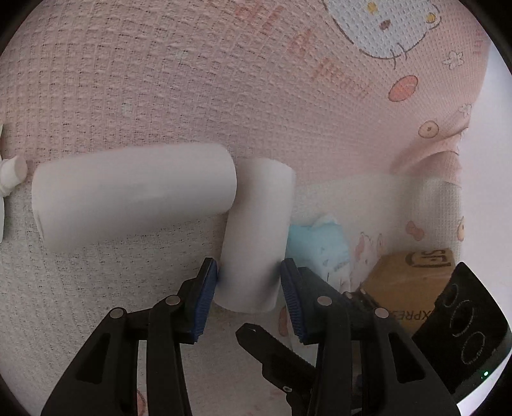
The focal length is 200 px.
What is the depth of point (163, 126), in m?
0.099
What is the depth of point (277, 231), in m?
0.116
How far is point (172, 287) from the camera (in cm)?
11.1
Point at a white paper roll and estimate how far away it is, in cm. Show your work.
Location: (258, 218)
Edge pixels: (225, 230), (286, 241)
Size in the image = √((286 − 225)² + (241 − 230)²) = 62 px
Physical size ≈ 3.8 cm
Distance from the camera = focal length × physical size ÷ size in the image = 200 × 3.8 ÷ 62 = 12.3 cm
